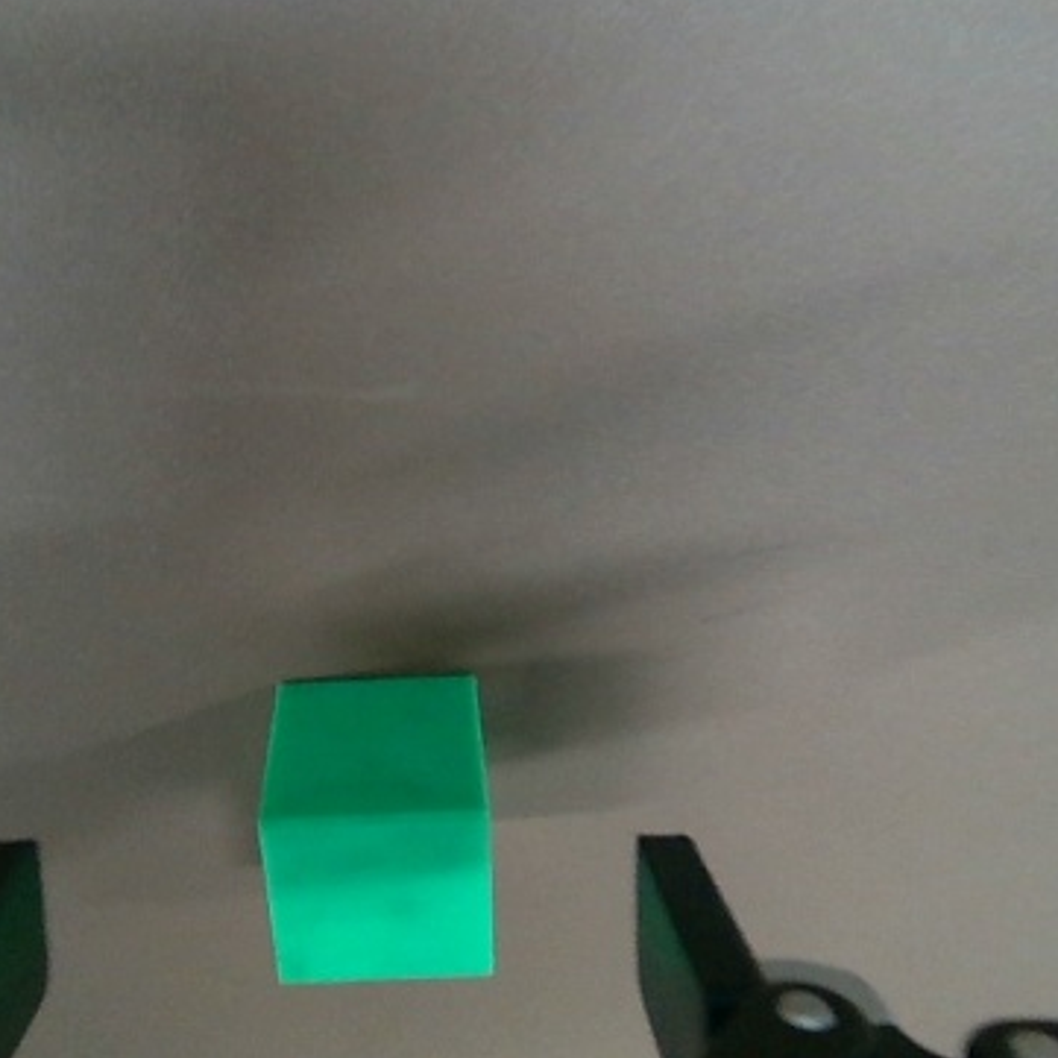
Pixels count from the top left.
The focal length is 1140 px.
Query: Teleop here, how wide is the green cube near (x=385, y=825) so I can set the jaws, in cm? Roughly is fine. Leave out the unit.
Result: 3
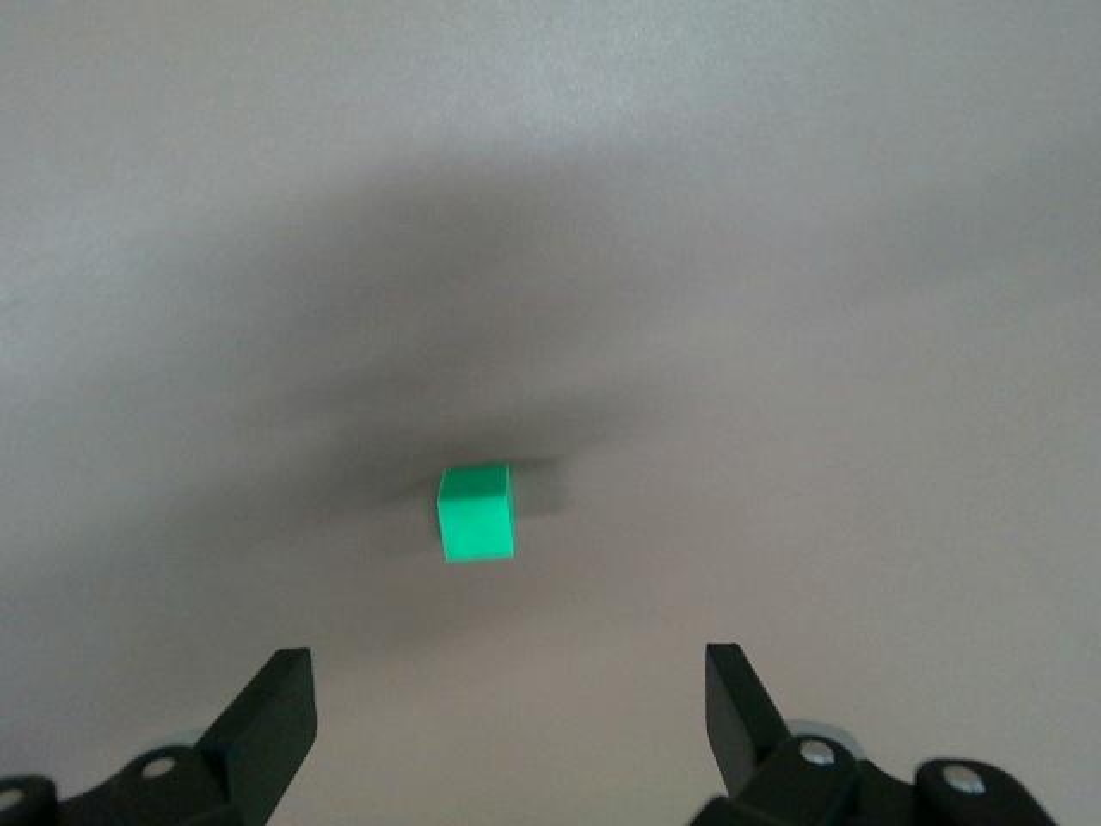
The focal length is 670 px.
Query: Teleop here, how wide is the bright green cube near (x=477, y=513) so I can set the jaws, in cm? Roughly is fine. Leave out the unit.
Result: 4
